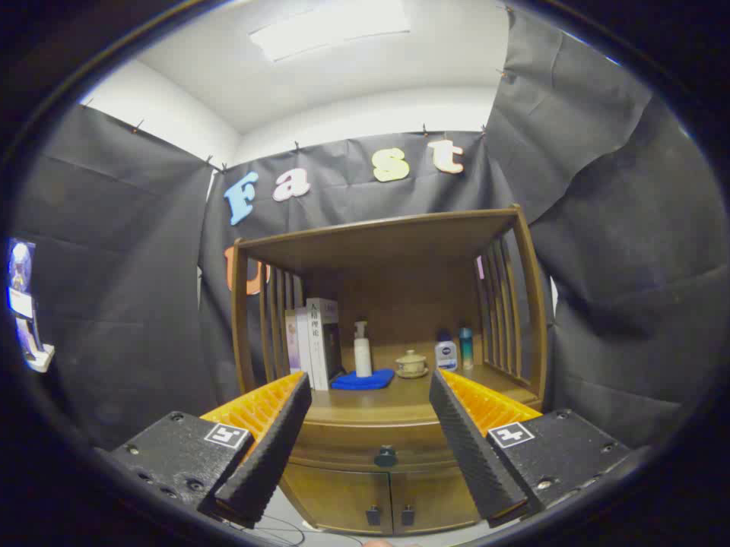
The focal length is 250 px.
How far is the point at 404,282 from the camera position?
92.2 centimetres

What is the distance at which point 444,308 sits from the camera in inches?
34.50

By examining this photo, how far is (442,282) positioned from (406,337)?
27.5cm

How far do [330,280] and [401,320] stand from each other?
32.1cm

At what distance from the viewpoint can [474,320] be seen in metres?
0.841

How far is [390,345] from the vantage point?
2.889 feet

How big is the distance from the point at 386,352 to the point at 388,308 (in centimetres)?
19.0

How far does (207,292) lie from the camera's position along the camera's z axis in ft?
3.802

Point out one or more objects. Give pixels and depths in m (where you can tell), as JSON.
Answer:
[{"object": "drawer", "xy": [353, 444]}, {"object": "saucer", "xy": [412, 375], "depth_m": 0.735}, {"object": "folded blue cloth", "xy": [366, 383]}, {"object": "short white bottle", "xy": [445, 354]}, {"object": "wooden cabinet", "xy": [383, 319], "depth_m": 0.911}, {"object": "white pump bottle", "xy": [362, 349]}]

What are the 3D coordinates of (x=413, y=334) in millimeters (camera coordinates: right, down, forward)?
(179, 262, 878)

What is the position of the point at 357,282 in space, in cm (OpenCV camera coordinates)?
(-3.1, 4.2, 94.4)

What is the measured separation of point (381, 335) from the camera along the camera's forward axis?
35.28 inches

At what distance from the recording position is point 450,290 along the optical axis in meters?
0.884

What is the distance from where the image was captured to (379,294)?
931 millimetres
